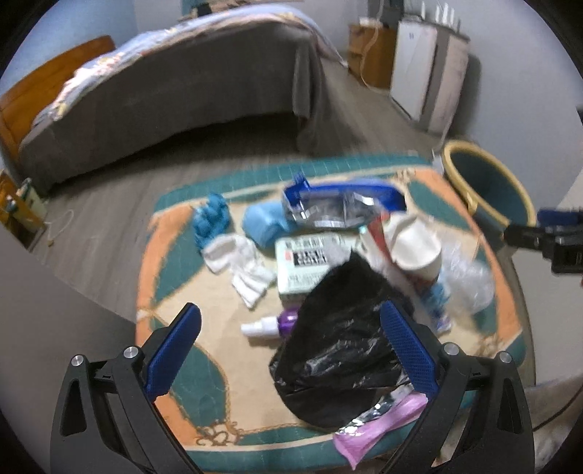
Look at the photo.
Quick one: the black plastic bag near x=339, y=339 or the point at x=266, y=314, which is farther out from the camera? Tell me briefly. It's the point at x=266, y=314.
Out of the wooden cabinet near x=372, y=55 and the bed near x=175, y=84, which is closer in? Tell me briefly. The bed is closer to the camera.
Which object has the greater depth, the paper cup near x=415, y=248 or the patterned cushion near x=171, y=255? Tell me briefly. The patterned cushion is the farther one.
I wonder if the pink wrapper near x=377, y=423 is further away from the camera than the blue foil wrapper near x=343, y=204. no
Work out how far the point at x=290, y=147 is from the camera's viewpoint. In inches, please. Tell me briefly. Maybe 31.5 inches.
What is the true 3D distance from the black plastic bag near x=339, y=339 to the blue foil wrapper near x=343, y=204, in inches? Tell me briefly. Straight line: 6.2 inches.
